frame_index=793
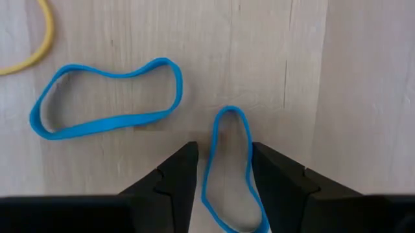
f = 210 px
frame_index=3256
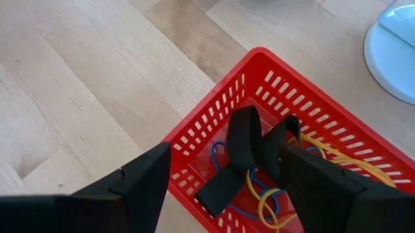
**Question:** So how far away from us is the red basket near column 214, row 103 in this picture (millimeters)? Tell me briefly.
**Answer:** 147 mm.

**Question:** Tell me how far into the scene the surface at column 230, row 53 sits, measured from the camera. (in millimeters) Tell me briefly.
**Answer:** Somewhere near 211 mm.

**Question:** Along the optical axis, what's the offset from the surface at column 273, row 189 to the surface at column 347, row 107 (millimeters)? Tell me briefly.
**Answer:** The gap is 33 mm.

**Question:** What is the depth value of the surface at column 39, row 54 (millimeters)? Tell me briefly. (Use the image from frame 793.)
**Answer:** About 90 mm.

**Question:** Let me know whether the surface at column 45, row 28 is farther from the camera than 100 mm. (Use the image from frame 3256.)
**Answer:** yes

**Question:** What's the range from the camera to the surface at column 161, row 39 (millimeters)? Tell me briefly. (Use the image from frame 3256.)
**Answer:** Maybe 217 mm.

